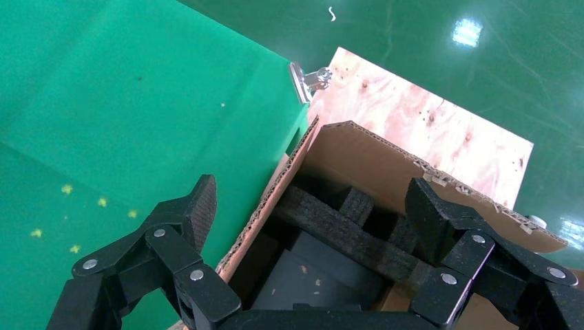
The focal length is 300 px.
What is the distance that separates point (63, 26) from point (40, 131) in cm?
17.0

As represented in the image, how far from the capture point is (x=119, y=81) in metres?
0.461

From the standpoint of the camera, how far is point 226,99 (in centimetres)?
46.5

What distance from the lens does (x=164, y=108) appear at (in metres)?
0.459

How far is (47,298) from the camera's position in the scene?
41.9 cm

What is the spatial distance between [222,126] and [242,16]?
0.618 ft

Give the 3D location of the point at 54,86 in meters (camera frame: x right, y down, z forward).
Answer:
(-0.367, -0.124, 0.454)

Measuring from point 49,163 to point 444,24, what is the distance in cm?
66.3

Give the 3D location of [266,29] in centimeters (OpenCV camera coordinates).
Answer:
(-4.4, -22.6, 48.7)

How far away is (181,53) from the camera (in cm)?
47.1

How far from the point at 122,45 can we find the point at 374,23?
40.6 centimetres

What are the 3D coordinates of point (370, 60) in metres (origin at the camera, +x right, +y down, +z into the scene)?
(0.126, -0.176, 0.490)

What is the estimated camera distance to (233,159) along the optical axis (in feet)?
1.494

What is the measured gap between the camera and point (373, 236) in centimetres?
41.9

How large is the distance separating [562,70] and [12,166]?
88.5 cm

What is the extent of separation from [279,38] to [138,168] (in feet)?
0.985

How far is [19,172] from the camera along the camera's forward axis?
436 mm

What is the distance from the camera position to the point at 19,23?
46.3 centimetres
